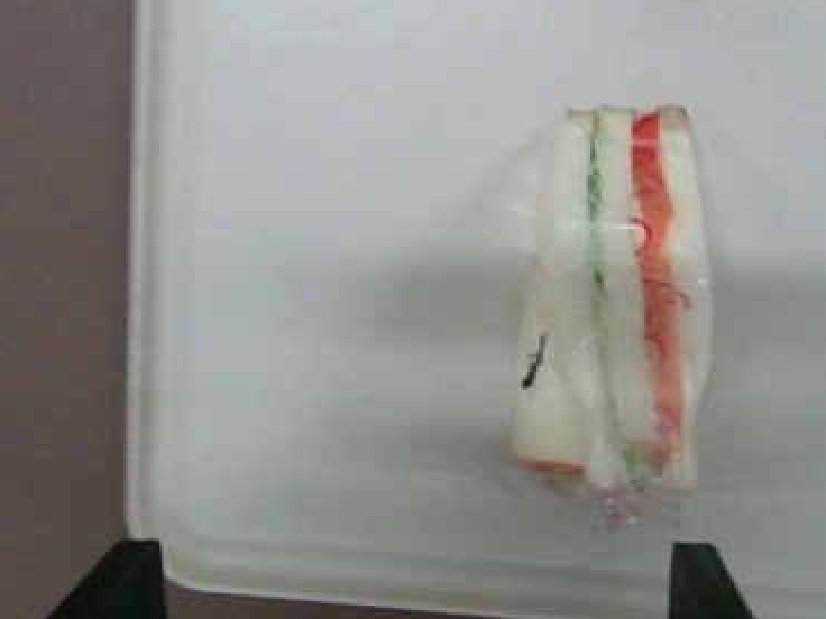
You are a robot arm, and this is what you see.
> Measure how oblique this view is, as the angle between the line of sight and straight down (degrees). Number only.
14
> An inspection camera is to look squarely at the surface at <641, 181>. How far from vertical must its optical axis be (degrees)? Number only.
20
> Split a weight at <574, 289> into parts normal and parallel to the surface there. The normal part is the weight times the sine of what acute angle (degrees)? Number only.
80
